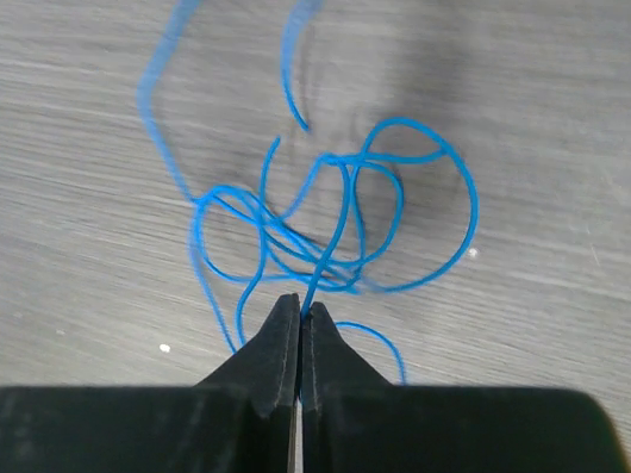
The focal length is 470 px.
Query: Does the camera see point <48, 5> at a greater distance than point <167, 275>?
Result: nope
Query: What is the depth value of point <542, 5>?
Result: 5.2 inches
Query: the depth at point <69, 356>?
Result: 11.4 inches
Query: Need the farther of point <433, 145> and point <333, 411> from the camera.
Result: point <433, 145>
